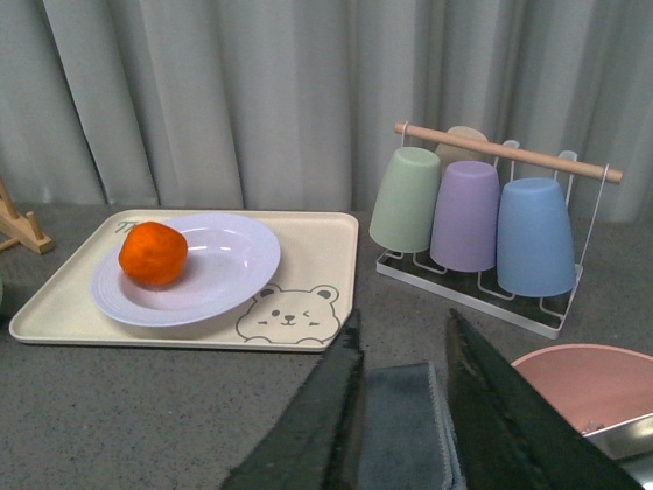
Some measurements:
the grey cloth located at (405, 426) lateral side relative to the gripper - Right
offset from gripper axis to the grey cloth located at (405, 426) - Right: 3 cm, then down: 28 cm
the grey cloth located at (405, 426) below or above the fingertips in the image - Below
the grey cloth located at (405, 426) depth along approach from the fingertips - 18 cm
